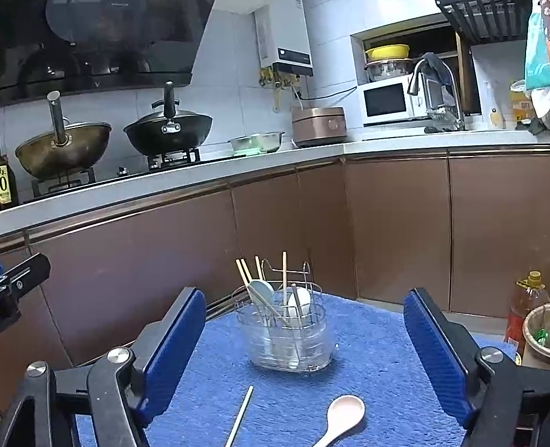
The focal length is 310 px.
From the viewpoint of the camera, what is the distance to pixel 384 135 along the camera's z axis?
168.9cm

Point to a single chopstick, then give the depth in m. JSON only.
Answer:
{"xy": [232, 436], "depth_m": 0.350}

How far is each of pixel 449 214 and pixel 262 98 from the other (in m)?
1.204

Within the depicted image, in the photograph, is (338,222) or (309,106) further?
(309,106)

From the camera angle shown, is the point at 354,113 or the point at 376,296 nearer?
the point at 376,296

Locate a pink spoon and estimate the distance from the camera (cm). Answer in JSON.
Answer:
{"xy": [325, 439], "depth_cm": 32.2}

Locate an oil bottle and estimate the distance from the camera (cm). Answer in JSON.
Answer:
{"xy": [527, 304], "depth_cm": 74.6}

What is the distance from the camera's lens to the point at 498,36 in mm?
1020

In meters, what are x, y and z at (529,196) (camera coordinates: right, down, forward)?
(0.854, -0.081, 0.798)

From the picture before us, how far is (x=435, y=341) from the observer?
3.46 inches

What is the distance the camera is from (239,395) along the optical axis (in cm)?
44.0

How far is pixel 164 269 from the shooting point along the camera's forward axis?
754 mm

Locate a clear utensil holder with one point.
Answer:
(288, 337)

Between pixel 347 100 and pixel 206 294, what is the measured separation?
1.478 m

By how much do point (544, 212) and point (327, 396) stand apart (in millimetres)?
950

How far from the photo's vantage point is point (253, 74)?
1639 mm

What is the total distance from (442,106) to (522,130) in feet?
2.038

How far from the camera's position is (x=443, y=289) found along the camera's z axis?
112.6cm

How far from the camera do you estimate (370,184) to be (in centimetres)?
124.2

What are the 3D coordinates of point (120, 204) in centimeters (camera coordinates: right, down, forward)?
(-35.8, -4.0, 65.9)

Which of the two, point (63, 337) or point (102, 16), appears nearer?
point (63, 337)
